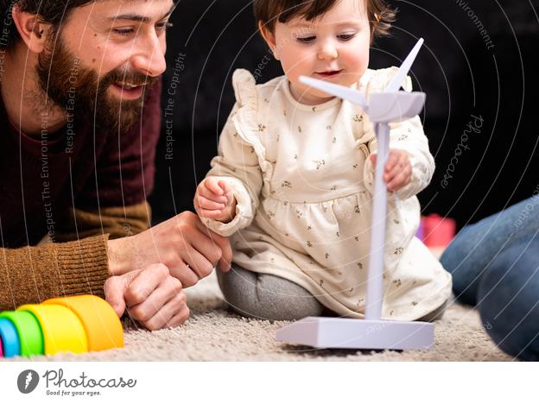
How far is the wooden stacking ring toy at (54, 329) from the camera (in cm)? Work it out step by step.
Opposite edges: (18, 308), (87, 351)
True size ≈ 8.7 cm
Size in pixels = √((87 - 18)² + (351 - 308)²) = 81 px
Focal length ≈ 1760 px
Distance = focal length × true size / size in pixels = 1760 × 8.7 / 81 = 189.0 cm
